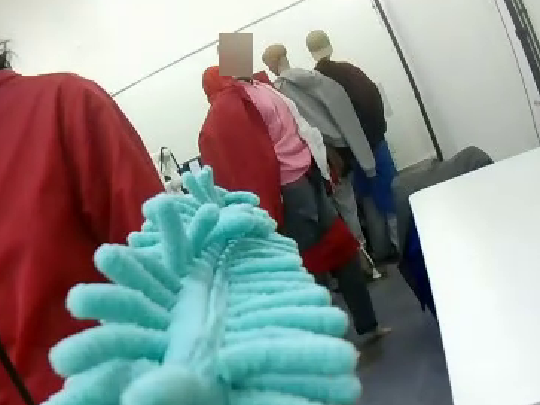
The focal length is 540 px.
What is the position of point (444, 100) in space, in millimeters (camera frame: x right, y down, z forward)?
(1549, -909, 4594)

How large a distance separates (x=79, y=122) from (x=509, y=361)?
0.639 meters

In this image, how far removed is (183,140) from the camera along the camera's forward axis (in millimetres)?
4771

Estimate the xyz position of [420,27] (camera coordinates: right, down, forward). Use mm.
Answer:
(1335, -1521, 4462)

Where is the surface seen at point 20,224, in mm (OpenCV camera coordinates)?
(-314, 23, 633)

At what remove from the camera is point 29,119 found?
656 mm

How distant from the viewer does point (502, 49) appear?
4503 mm

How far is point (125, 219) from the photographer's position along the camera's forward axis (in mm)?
681

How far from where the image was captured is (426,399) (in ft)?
7.037

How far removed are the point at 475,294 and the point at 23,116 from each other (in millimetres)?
767

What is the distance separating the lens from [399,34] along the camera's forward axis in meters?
4.479

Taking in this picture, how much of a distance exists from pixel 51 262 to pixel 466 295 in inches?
26.58

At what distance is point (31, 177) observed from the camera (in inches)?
25.17

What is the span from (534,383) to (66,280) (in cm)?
59.5

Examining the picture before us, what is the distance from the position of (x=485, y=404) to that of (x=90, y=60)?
15.536 ft

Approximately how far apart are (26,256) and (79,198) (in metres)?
0.104

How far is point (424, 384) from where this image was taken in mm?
2258

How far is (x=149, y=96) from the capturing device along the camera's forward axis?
15.341ft
